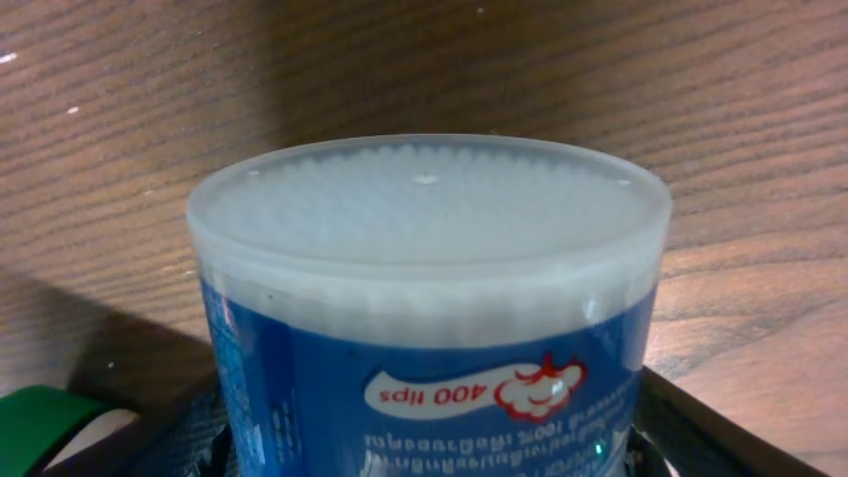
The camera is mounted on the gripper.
the blue label left/right from fingers: Left: 0.9 cm
the blue label depth: 5.7 cm
